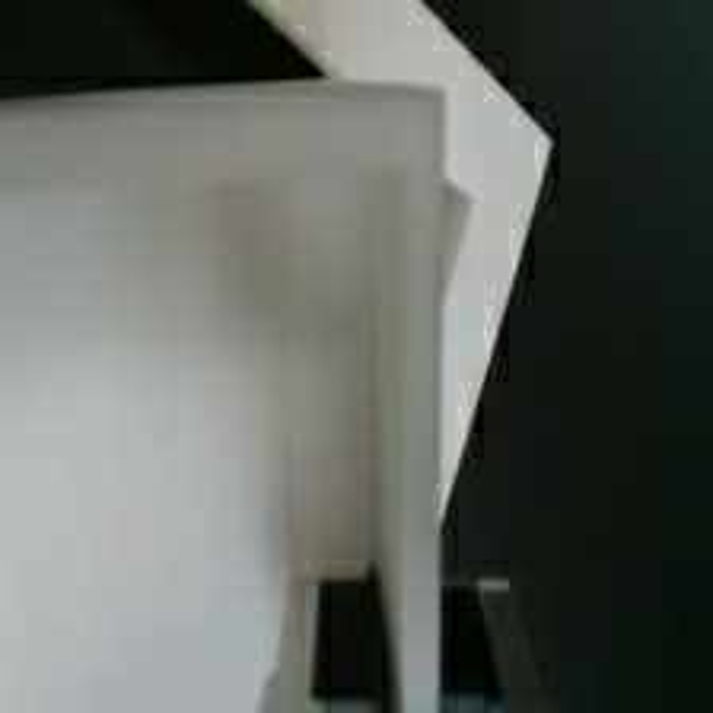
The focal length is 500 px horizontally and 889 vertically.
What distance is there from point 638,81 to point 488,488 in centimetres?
10.5

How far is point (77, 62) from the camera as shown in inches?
5.92

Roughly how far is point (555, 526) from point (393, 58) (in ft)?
0.450

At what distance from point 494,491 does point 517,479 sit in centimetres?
1.0

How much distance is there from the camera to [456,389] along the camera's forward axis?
0.554 ft

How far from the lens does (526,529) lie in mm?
214

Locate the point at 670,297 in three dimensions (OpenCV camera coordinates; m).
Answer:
(0.129, -0.013, 0.212)

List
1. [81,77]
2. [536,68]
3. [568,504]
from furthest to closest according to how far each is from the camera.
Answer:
[568,504], [536,68], [81,77]

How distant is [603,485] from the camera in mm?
219

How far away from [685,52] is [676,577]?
13.4cm

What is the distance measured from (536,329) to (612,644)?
3.98 inches

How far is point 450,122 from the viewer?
0.153 meters

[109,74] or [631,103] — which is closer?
[109,74]

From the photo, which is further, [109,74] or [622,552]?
[622,552]

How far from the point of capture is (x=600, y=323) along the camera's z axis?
206 millimetres

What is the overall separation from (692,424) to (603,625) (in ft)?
0.211

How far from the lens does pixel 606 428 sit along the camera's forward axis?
0.704ft

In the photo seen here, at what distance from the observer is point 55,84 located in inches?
5.91

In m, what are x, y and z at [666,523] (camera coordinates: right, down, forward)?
(0.140, 0.044, 0.231)

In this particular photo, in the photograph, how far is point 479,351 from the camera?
0.168 meters

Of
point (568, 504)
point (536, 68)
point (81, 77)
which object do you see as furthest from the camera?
point (568, 504)

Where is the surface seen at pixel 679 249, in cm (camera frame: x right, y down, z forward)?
(13.2, -2.4, 20.9)

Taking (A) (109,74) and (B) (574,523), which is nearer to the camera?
(A) (109,74)
